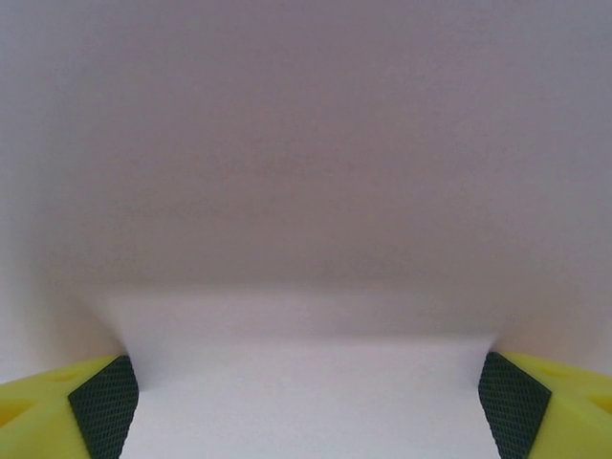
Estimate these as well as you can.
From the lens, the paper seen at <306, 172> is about 2.7 inches away.
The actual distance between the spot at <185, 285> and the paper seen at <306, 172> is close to 1.4 inches.
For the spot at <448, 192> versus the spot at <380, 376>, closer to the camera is the spot at <448, 192>.
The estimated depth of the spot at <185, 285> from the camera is 3.2 inches.
